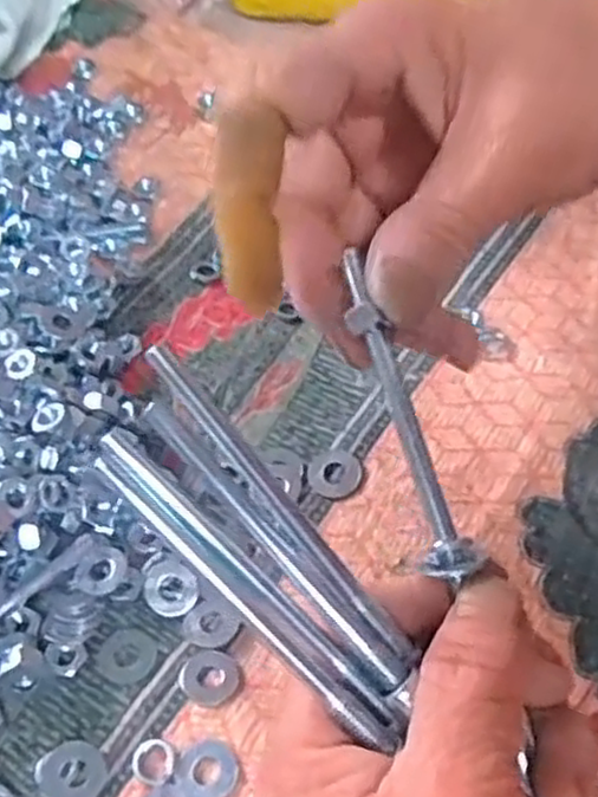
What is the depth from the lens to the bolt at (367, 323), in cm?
21.3
